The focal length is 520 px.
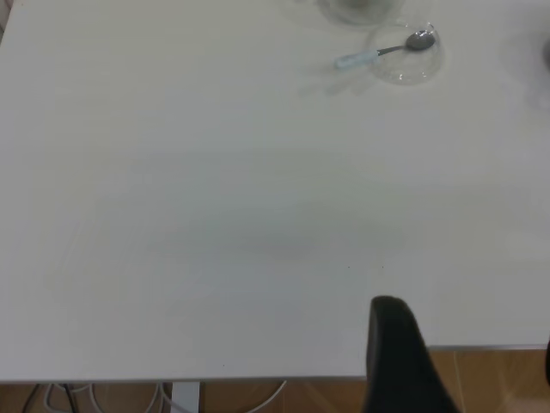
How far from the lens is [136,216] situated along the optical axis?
509 millimetres

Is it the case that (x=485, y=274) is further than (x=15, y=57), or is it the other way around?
(x=15, y=57)

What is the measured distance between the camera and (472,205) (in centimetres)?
51.4

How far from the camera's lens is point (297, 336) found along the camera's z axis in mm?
459

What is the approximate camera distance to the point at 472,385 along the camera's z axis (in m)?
1.212

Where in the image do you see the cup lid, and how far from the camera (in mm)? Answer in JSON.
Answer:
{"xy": [406, 63], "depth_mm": 589}

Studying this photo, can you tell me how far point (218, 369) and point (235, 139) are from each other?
0.758 feet

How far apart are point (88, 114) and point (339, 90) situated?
0.269 m

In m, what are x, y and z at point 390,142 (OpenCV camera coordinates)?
(0.113, -0.073, 0.545)

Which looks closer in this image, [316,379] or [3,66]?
[316,379]

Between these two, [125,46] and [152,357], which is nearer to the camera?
[152,357]

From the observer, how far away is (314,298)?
47.4cm

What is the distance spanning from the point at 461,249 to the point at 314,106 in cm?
21.2

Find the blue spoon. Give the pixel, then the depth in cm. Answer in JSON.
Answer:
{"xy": [382, 53], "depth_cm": 59.4}

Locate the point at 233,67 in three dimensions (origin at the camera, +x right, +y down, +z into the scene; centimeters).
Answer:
(-5.3, -16.2, 58.7)

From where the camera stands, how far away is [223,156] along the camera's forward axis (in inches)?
21.19

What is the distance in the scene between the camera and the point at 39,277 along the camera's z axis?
483 millimetres

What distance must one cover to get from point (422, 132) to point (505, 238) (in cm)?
13.6

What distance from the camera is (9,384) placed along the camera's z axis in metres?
0.449
